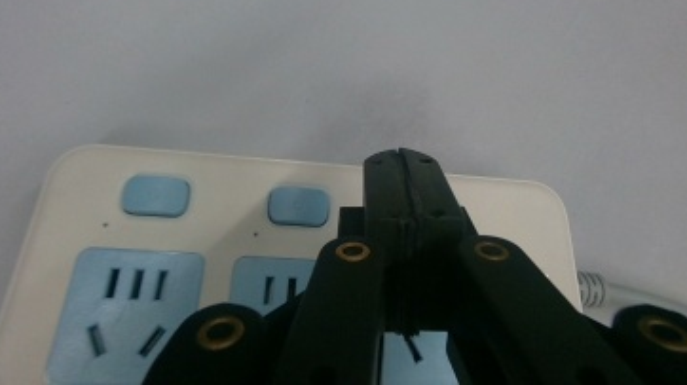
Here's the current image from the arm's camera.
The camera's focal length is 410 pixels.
* **the strip range from camera (inches):** 4.6
* **the blue switch span (inches):** 0.7
* **the blue switch depth from viewpoint (inches):** 5.0
* **gripper opening for the blue switch (inches):** 0.5
